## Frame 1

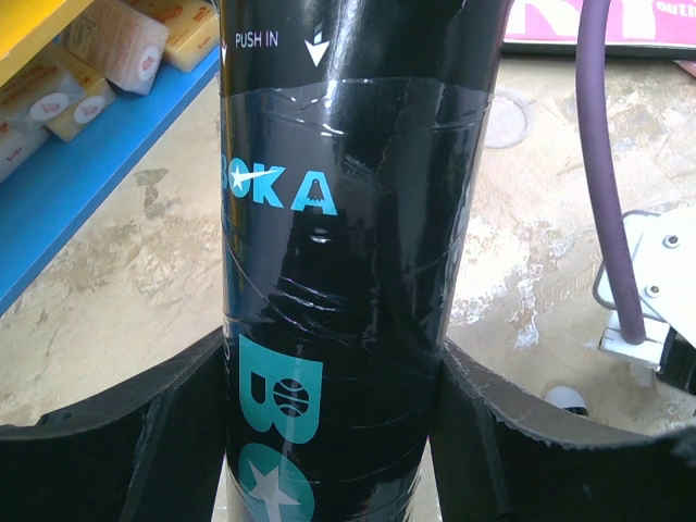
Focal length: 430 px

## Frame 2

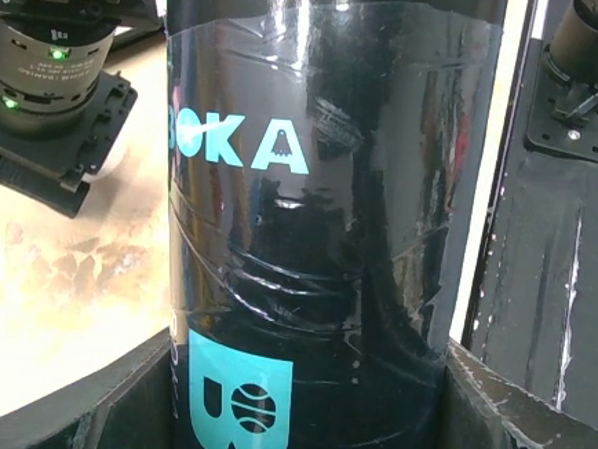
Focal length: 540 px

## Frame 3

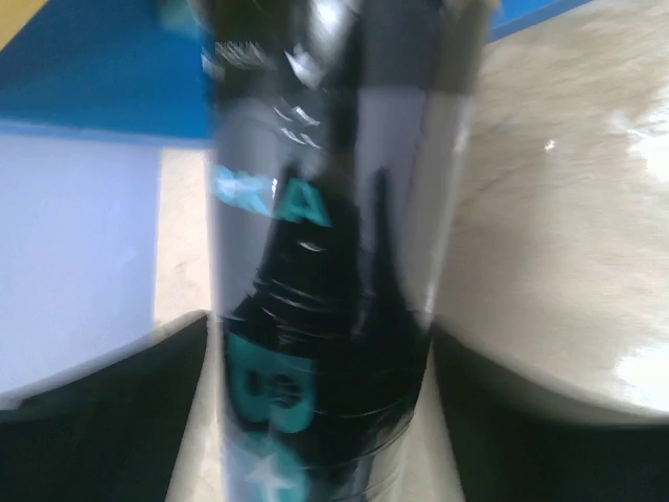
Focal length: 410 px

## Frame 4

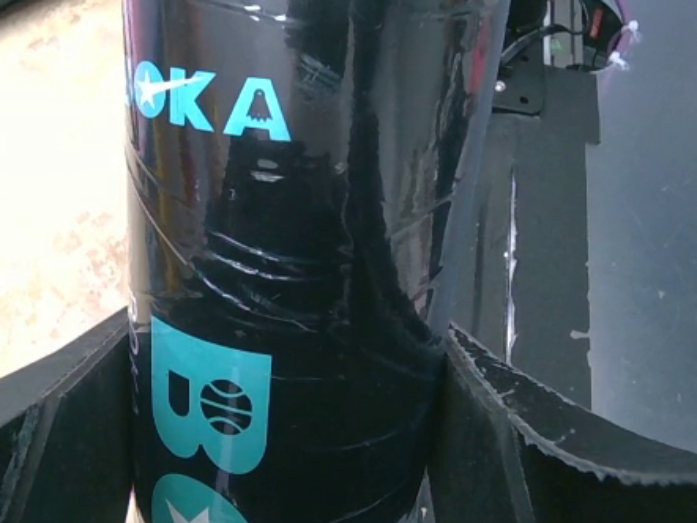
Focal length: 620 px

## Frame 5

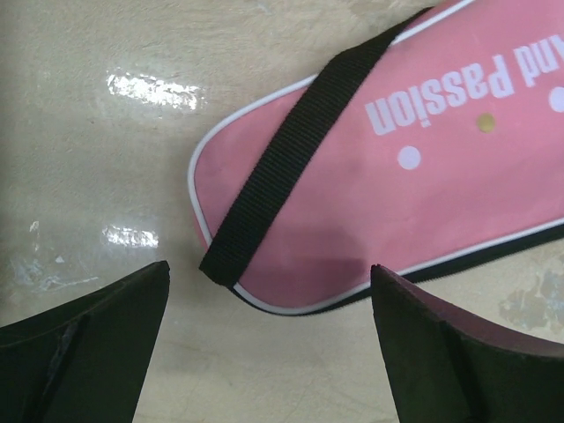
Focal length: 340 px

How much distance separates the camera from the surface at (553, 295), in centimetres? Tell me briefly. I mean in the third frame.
16.6 centimeters or so.
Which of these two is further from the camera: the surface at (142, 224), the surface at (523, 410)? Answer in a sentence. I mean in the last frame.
The surface at (142, 224) is the more distant one.
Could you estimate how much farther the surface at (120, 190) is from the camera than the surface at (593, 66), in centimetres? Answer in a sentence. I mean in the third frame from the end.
My estimate is 13.4 centimeters.
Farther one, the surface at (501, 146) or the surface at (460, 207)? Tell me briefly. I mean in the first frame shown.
The surface at (501, 146).
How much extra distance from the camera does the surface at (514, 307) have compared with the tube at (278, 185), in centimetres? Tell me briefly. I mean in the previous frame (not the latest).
Approximately 30.2 centimeters.
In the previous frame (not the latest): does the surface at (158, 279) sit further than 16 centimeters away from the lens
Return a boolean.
False
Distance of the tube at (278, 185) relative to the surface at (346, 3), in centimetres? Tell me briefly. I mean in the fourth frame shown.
Best guess: 2.5 centimeters.
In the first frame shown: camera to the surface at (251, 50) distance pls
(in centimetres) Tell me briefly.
Maybe 8.2 centimeters.
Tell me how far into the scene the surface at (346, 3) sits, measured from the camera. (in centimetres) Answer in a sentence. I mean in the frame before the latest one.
It's roughly 7.5 centimeters from the lens.
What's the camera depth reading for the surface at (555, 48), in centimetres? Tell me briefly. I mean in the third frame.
15.4 centimeters, roughly.
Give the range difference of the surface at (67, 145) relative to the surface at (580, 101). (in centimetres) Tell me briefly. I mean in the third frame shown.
Around 9.6 centimeters deeper.
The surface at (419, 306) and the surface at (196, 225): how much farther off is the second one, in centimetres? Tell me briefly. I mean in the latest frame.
7.9 centimeters, approximately.
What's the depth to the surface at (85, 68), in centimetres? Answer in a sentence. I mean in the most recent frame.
Its depth is about 16.1 centimeters.
